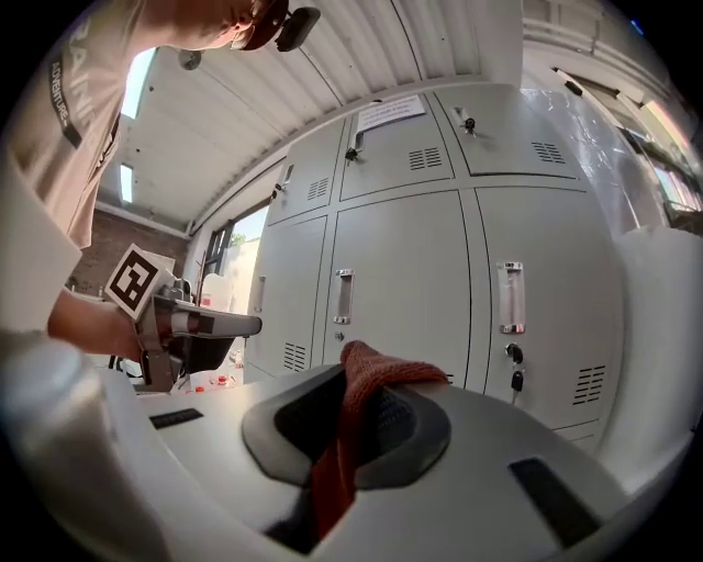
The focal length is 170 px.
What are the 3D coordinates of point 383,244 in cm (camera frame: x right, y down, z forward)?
(6.0, -7.2, 31.0)

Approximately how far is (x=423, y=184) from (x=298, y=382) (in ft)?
1.222

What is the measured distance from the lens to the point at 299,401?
2.47 inches

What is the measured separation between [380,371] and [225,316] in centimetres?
17.9

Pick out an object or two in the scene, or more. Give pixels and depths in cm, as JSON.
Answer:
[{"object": "doors", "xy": [406, 274], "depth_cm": 27.9}, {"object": "cloth", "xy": [367, 380], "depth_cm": 8.1}]

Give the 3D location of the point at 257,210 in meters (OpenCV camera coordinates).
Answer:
(-1.496, -1.128, 2.290)

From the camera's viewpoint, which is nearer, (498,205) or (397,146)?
(498,205)

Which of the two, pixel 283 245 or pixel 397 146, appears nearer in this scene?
pixel 397 146

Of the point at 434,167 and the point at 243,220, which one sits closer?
the point at 434,167

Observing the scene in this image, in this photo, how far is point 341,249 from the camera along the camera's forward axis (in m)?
0.354

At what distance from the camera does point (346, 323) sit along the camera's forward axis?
31.3 centimetres

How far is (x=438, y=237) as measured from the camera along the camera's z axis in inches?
10.41

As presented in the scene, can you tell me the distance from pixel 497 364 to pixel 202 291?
6.043 ft

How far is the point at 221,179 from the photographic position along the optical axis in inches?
77.61

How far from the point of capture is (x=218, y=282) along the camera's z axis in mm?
1242

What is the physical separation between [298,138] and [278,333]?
186.4 cm

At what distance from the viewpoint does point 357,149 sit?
40.2 centimetres

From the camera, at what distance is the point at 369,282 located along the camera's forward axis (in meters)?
0.308
